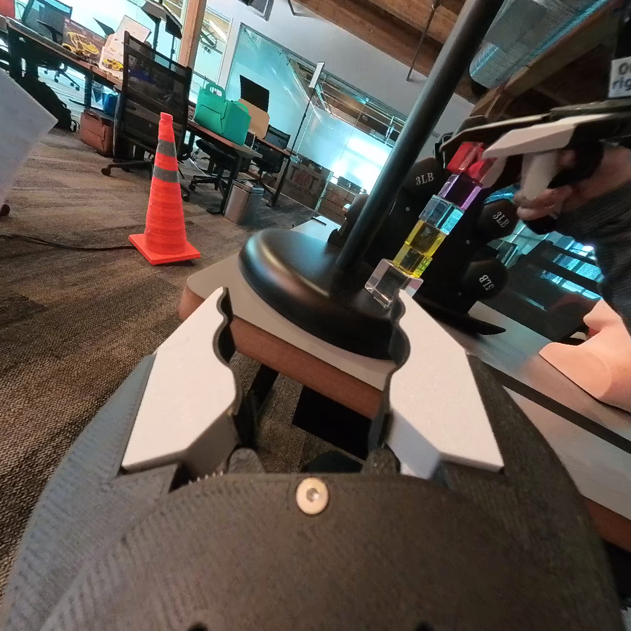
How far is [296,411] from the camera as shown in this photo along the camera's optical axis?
0.32 metres

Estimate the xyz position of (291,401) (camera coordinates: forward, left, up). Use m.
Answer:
(1.101, 0.099, -0.359)

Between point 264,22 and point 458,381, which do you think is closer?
point 458,381

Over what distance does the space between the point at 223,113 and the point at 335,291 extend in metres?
2.69

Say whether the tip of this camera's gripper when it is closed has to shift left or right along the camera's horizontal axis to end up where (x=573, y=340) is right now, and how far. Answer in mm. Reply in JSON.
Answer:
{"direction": "right", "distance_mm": 836}

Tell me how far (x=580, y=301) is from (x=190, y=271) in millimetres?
1896

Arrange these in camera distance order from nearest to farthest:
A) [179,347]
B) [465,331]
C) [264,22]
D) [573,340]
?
[179,347]
[465,331]
[573,340]
[264,22]

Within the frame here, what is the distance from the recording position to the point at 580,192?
28.1 centimetres

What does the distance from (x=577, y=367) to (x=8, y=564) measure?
45.24 inches

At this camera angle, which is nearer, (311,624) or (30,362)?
(311,624)

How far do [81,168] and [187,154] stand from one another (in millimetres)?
819

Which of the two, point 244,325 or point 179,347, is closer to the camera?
point 179,347

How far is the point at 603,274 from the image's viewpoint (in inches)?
12.67

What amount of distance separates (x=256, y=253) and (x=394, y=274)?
0.14 meters

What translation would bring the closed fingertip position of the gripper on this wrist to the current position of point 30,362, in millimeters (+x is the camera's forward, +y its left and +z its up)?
(627, 839, -154)

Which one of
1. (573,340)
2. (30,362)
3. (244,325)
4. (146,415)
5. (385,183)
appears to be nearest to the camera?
(146,415)

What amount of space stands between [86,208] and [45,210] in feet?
0.80

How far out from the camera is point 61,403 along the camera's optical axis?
2.390 ft

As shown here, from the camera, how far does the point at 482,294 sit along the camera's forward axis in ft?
1.60

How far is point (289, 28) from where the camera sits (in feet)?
16.09

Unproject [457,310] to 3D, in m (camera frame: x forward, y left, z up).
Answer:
(0.556, -0.299, 0.011)

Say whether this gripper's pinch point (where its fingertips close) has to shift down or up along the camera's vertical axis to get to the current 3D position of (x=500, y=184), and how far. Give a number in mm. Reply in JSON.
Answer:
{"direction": "up", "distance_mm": 152}

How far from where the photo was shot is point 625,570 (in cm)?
23.6

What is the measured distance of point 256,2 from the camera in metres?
4.83

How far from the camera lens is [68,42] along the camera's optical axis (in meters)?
2.66

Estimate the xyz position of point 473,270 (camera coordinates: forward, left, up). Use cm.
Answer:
(47.7, -28.5, 8.0)

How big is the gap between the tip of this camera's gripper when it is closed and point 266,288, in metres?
0.10
